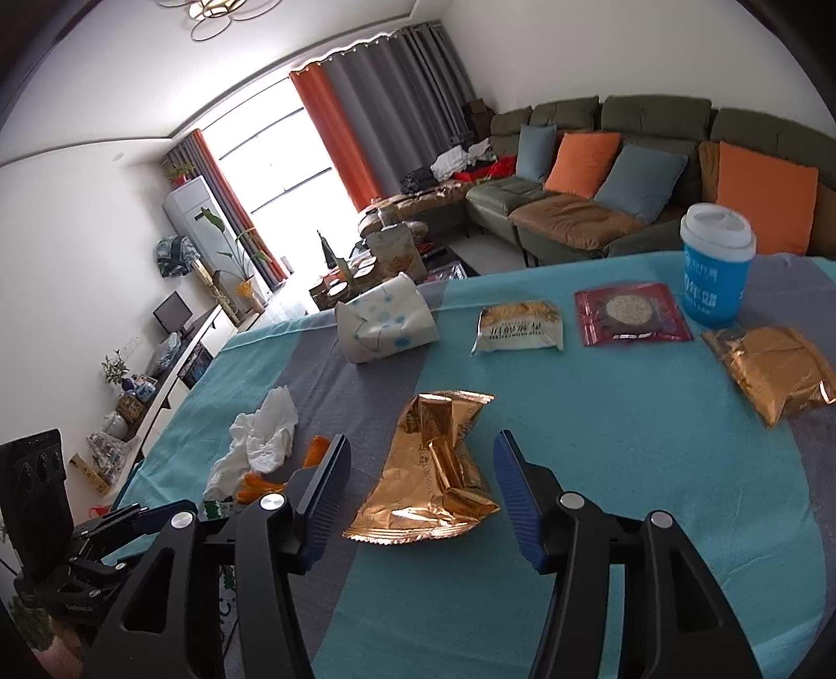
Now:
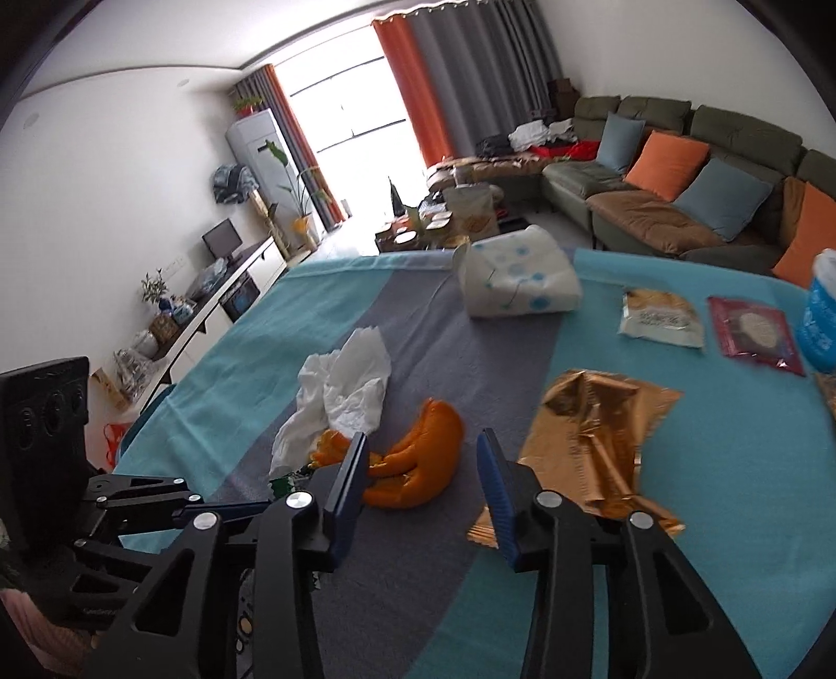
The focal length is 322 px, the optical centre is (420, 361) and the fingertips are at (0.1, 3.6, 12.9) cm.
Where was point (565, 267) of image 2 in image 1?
[422, 305]
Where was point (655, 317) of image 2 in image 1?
[505, 330]
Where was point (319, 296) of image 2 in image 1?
[248, 364]
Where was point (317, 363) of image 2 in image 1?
[245, 420]
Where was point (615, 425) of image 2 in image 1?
[446, 433]
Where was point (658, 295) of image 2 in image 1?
[514, 307]
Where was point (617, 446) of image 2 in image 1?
[449, 450]
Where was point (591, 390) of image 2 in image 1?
[425, 408]
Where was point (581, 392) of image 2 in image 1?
[419, 411]
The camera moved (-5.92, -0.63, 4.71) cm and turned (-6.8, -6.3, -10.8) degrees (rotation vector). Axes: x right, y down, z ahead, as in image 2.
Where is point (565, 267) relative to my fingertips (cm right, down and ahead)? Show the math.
In image 1: (422, 305)
Lens distortion: too large to triangulate
Depth ≈ 19.8 cm
Right of the camera ≈ 9.9 cm
Down from the camera ≈ -6.4 cm
Offset = (right, down, depth) − fingertips = (9.9, -6.4, 19.8) − (0.1, 3.6, 12.9) = (9.8, -10.0, 6.9) cm
Between the fingers? no
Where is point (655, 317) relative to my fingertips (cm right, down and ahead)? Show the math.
In image 1: (505, 330)
Lens distortion: too large to triangulate
Depth ≈ 16.5 cm
Right of the camera ≈ 15.1 cm
Down from the camera ≈ -2.8 cm
Offset = (right, down, depth) − fingertips = (15.1, -2.8, 16.5) − (0.1, 3.6, 12.9) = (15.0, -6.4, 3.6) cm
Between the fingers? no
